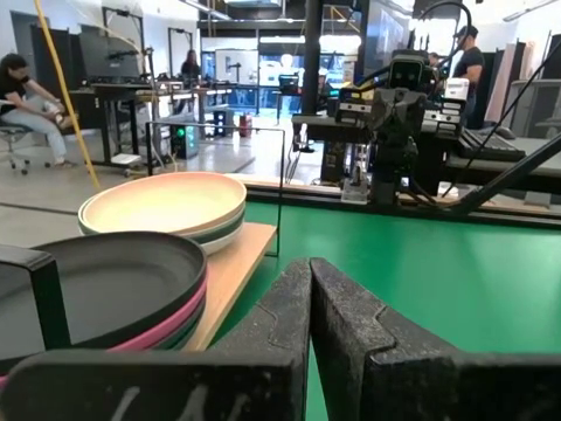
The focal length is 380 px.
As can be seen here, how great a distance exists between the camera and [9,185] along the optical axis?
3.495 m

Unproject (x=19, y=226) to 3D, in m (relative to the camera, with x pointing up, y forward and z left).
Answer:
(-0.112, 2.624, 1.850)

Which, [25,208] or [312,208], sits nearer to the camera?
[312,208]

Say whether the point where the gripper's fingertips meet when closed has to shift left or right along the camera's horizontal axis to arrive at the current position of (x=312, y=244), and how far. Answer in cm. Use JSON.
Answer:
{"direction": "right", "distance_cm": 4.2}

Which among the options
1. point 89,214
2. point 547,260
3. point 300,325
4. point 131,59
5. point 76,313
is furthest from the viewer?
point 131,59

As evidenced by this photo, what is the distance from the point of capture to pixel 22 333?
27.3 centimetres

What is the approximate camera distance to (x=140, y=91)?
12.534 feet

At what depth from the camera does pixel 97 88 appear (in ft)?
11.699

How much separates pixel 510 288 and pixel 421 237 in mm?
168

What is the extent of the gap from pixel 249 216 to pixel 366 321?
2.072ft

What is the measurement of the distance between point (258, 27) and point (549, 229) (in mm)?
5031

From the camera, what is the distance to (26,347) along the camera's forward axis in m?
0.259

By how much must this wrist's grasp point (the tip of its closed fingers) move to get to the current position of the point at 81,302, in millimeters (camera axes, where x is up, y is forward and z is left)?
(-55, 195, 171)

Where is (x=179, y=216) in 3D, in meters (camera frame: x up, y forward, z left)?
(-0.008, 0.468, 0.125)

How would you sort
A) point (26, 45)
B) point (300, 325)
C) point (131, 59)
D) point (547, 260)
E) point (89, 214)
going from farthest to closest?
1. point (26, 45)
2. point (131, 59)
3. point (547, 260)
4. point (89, 214)
5. point (300, 325)

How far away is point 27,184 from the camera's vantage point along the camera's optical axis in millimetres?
3559

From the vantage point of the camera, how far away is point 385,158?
71.4 cm

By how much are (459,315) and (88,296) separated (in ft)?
1.252

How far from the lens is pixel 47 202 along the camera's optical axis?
310.3cm

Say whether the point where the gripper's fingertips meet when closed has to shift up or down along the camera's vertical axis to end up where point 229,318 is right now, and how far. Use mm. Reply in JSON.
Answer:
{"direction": "down", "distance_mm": 95}

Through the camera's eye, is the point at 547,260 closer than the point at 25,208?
Yes

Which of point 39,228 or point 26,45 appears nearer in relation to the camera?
point 39,228

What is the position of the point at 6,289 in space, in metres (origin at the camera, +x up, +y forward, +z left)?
(-0.064, 0.299, 0.222)

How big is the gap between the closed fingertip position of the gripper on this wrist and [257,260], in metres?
0.337

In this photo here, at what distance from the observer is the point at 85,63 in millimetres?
3641

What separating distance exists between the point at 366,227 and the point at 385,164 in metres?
0.139

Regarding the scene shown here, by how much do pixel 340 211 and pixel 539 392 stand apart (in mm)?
719
